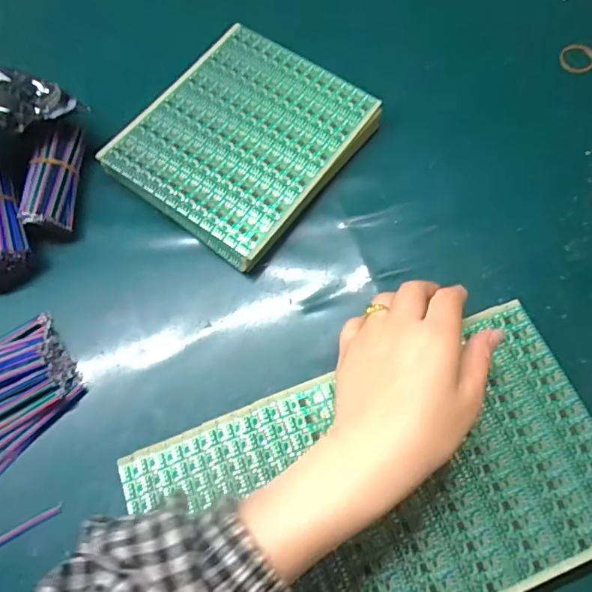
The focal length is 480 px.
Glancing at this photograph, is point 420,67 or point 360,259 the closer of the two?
point 360,259

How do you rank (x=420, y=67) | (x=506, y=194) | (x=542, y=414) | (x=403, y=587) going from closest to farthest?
(x=403, y=587) → (x=542, y=414) → (x=506, y=194) → (x=420, y=67)

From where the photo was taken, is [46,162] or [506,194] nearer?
[46,162]

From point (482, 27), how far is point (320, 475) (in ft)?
1.598

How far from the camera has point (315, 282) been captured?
39.7 centimetres

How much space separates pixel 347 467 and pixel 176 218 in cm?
25.4

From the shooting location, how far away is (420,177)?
1.405ft

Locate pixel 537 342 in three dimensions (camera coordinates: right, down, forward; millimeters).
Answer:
(174, 34, 349)

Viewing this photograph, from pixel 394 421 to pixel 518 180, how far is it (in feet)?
0.943

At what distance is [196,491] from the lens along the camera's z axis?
1.062 ft

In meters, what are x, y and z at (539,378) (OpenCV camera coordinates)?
(0.170, 0.058, 0.340)

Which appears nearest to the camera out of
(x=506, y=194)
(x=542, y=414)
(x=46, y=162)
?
(x=542, y=414)

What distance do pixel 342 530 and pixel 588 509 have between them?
0.586 ft

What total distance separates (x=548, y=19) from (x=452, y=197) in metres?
0.246

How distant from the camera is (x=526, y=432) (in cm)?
32.7

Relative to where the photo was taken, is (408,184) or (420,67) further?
(420,67)

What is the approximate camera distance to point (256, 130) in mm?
419

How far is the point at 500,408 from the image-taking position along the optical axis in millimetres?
334

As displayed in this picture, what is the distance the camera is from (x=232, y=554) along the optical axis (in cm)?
22.7

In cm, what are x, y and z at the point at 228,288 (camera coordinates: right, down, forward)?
(-5.5, -0.6, 39.6)

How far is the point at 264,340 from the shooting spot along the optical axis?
37.7 centimetres

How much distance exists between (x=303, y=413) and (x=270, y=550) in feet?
0.367

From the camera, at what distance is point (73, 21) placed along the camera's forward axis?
2.143 ft
